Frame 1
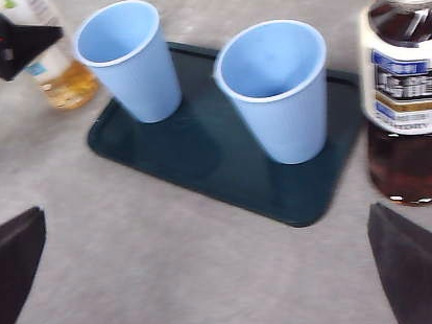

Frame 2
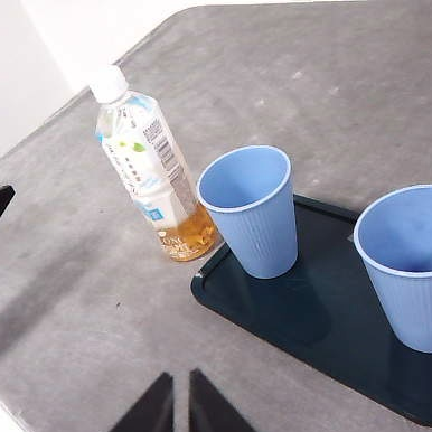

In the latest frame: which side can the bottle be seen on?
left
